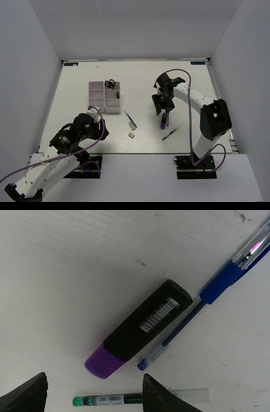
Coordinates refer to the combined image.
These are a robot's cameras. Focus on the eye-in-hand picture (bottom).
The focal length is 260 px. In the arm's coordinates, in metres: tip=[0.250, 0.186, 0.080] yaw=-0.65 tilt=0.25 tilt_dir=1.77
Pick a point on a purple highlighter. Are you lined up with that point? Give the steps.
Purple highlighter: at (138, 330)
Going straight down, the gripper lands at: (114, 312)
Gap right in the image ≈ 0.021 m
Gap up in the image ≈ -0.004 m
Image right, in the arm's axes = (cos(yaw), sin(yaw)) = (cos(-0.65), sin(-0.65)) = (0.796, -0.605)
Image up, in the arm's axes = (-sin(yaw), cos(yaw)) = (0.605, 0.796)
Move = gap right * image right + gap up * image up = 0.021 * (0.796, -0.605) + (-0.004) * (0.605, 0.796) = (0.014, -0.016) m
Goal = tip + move = (0.250, 0.186) + (0.014, -0.016) = (0.264, 0.170) m
Length of the move = sqrt(0.014^2 + (-0.016)^2) = 0.021 m
Lined up (within 0.02 m)? 0.021 >= 0.02, so no
